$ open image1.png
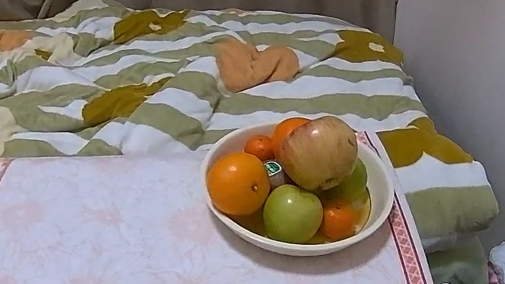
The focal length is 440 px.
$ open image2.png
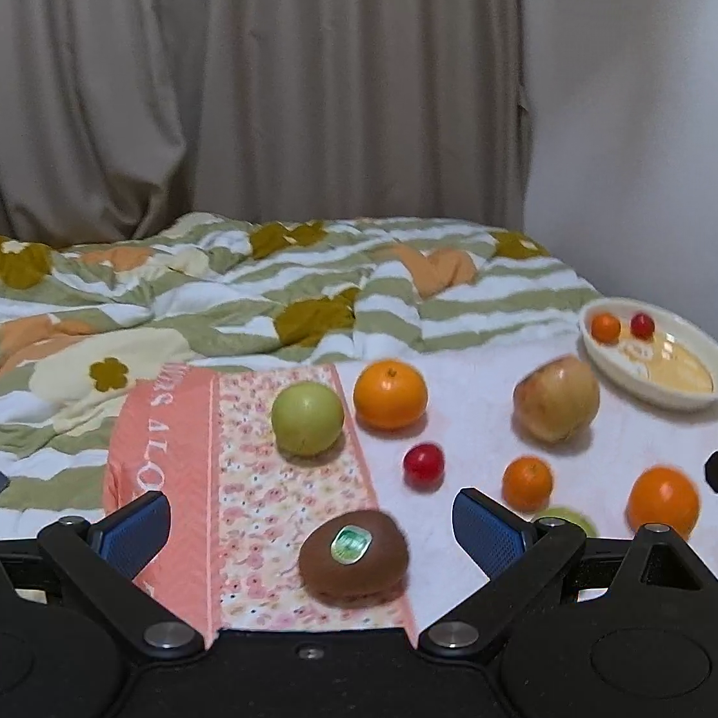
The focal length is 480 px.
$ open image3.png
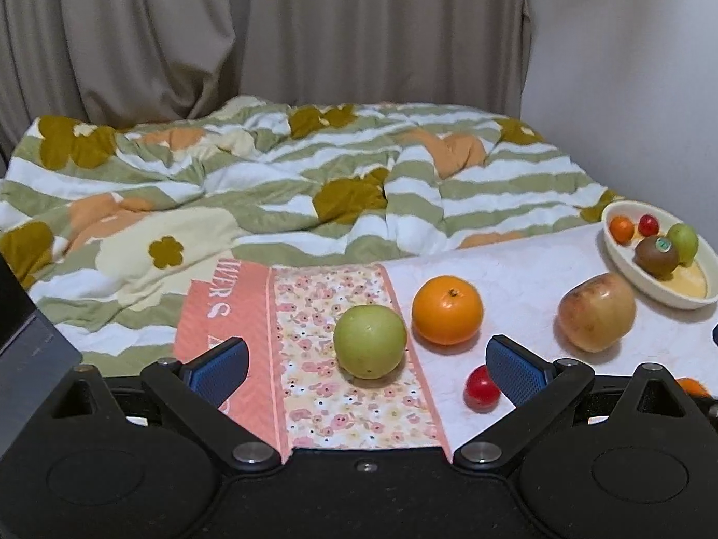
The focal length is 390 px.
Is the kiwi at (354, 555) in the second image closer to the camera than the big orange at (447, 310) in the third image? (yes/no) yes
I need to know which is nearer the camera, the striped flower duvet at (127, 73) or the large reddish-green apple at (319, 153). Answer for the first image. large reddish-green apple
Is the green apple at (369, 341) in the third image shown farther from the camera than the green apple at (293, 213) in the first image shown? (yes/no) no
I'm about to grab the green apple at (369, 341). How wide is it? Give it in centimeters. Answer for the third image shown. 5.4
